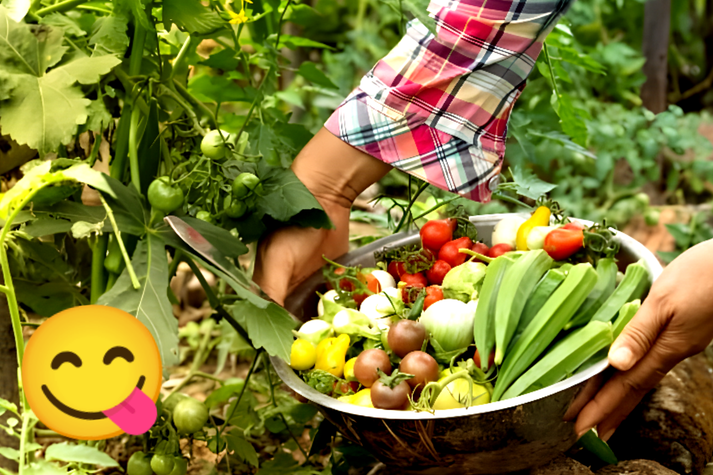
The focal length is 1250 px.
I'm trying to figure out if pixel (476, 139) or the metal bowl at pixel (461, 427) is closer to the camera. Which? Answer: metal bowl at pixel (461, 427)
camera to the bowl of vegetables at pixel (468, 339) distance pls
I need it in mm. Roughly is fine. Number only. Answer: 1051
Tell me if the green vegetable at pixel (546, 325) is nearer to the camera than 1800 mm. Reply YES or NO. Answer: YES
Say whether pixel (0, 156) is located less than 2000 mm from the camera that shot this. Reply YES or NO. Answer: YES
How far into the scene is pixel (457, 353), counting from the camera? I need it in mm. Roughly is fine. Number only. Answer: 1039
